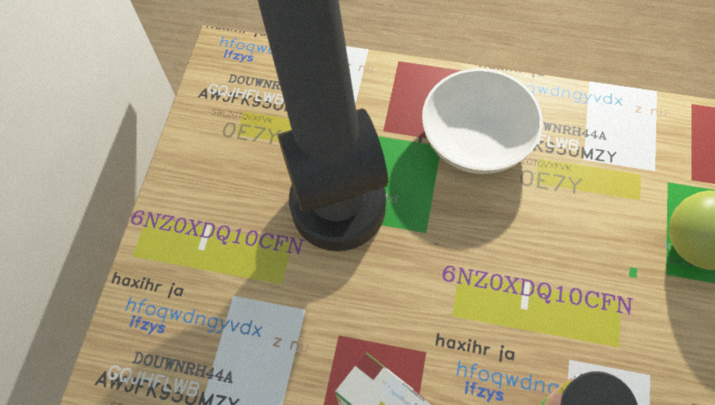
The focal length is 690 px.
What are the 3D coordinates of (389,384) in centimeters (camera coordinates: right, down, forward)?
(2.4, 14.0, 53.2)

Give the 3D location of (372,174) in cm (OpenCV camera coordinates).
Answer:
(1.4, -2.7, 65.5)

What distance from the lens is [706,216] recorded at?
690 millimetres

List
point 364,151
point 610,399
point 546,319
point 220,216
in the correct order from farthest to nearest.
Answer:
point 220,216, point 546,319, point 364,151, point 610,399

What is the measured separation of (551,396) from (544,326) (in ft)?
0.35

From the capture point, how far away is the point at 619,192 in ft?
2.57

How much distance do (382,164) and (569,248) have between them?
9.76 inches

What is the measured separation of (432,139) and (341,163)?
0.18 m

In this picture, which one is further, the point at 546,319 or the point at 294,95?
the point at 546,319

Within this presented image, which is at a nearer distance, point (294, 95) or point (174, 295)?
point (294, 95)

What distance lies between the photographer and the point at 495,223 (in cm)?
77.2

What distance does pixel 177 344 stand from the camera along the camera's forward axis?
724 mm

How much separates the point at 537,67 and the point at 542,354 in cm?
109.3

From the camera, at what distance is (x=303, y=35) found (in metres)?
0.53

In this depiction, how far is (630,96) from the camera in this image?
2.749 ft

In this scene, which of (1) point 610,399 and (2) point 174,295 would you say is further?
(2) point 174,295

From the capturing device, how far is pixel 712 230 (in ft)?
2.25

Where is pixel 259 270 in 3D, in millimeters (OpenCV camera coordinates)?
(-108, 74, 756)

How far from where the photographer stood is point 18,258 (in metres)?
0.76

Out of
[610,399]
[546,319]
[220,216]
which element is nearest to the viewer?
[610,399]

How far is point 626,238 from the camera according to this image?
75.9 cm

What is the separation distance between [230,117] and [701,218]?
1.756 feet
